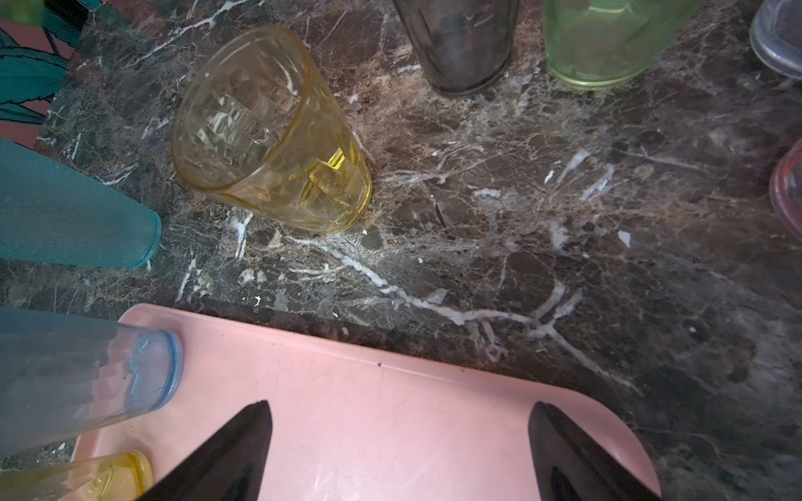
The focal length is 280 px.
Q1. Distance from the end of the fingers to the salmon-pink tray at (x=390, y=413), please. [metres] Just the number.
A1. 0.077

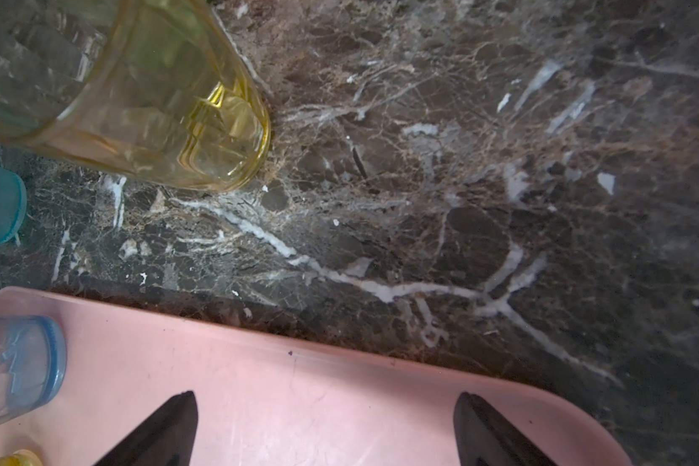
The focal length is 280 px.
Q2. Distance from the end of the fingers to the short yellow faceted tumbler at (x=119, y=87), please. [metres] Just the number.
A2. 0.110

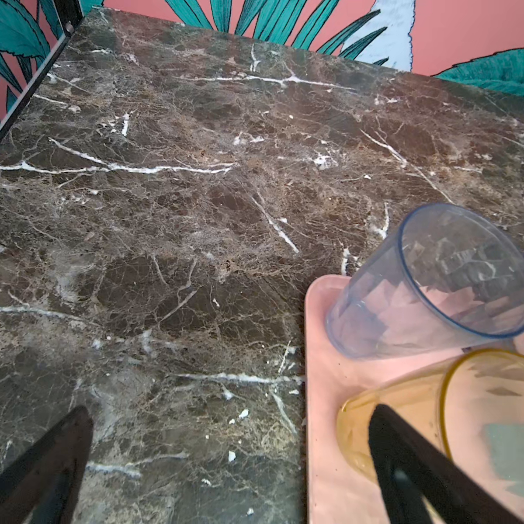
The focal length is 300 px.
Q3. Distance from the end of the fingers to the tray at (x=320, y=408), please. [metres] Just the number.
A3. 0.201

